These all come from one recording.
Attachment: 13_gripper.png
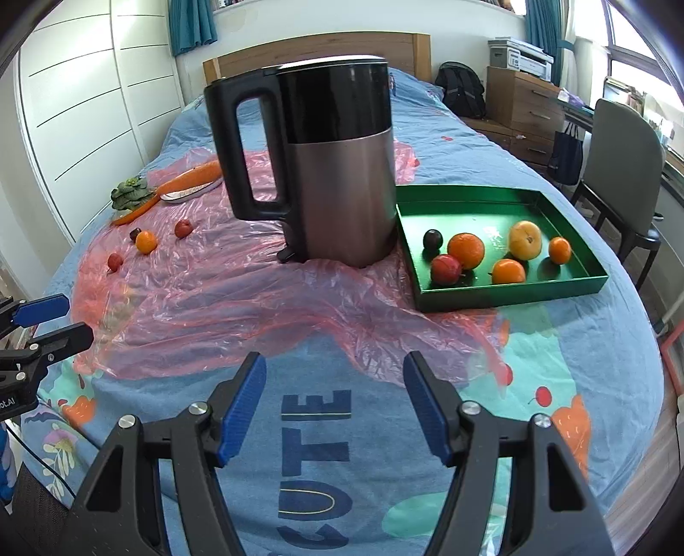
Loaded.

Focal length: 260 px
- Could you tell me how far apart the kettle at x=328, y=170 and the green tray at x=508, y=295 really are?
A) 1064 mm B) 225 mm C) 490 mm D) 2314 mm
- B) 225 mm
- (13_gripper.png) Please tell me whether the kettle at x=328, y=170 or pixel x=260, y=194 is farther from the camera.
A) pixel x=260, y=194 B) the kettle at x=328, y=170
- A) pixel x=260, y=194
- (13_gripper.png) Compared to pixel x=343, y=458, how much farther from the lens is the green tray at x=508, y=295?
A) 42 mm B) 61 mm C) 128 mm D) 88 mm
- B) 61 mm
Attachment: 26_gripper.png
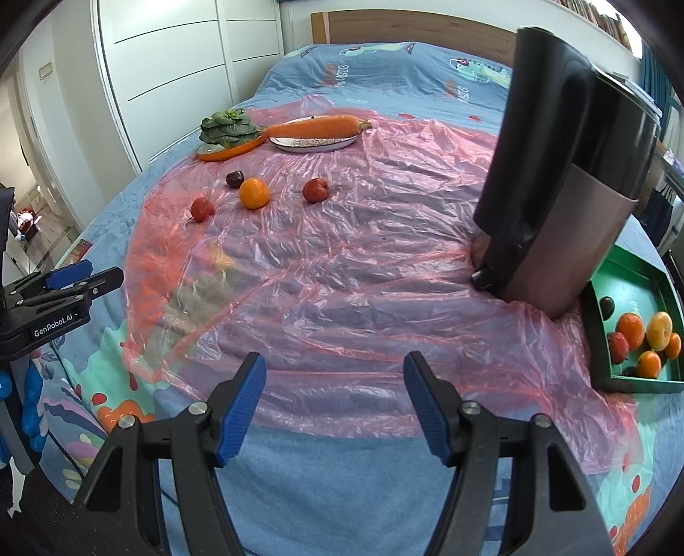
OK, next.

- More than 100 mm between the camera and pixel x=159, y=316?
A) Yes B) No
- A) Yes
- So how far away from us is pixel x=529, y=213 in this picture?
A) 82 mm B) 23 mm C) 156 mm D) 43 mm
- C) 156 mm
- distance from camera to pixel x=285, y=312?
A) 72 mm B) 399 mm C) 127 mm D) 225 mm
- D) 225 mm
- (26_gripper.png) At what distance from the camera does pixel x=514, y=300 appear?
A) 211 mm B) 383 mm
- A) 211 mm
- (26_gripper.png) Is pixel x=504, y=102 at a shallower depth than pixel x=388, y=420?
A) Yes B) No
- B) No
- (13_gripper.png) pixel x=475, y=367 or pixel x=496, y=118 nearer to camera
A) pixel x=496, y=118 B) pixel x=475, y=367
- B) pixel x=475, y=367
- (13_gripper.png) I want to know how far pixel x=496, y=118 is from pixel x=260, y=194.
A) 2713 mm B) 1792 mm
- B) 1792 mm
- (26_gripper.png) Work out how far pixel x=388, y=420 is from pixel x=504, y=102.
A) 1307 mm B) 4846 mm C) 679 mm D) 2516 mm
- A) 1307 mm
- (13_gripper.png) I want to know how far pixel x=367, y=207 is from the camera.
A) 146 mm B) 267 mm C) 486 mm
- B) 267 mm
